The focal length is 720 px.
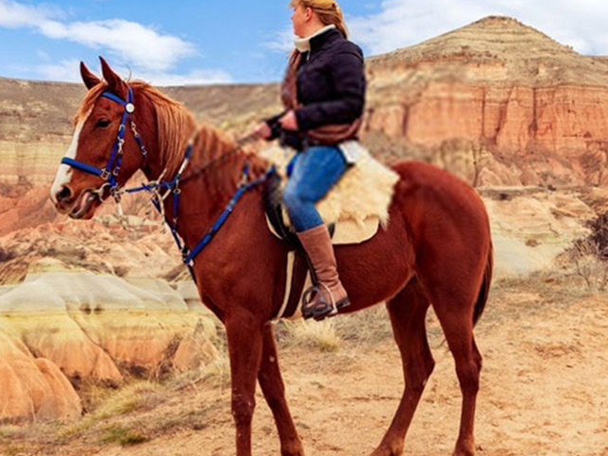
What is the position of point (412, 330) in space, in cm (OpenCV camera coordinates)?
(89, 84, 589)

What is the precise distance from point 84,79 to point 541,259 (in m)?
22.9

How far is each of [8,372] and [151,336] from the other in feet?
26.5

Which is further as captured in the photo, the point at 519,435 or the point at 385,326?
the point at 385,326

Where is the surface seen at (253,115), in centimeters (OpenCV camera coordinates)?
(-32, -71, 451)

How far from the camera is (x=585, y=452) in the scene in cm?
602

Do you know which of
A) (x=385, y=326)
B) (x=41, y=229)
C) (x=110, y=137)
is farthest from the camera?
(x=41, y=229)

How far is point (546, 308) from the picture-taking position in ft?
37.1

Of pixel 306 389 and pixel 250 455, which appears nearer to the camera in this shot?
pixel 250 455

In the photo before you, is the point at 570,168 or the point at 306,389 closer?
the point at 306,389

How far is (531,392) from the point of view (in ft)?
25.5

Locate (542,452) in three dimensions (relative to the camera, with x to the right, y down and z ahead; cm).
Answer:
(200, 188, 605)

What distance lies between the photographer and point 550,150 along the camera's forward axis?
259ft

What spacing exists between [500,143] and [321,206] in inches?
3040

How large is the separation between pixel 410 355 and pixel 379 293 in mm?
1024

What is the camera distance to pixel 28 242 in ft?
201

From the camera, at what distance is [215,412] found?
7741 mm

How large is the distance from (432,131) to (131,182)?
98.9 inches

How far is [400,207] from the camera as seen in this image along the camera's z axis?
5.08m

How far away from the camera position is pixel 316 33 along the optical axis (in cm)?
438

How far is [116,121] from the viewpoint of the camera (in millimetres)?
4703

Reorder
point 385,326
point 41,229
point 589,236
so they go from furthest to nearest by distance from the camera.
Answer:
point 41,229, point 589,236, point 385,326

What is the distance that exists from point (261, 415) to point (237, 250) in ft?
10.6
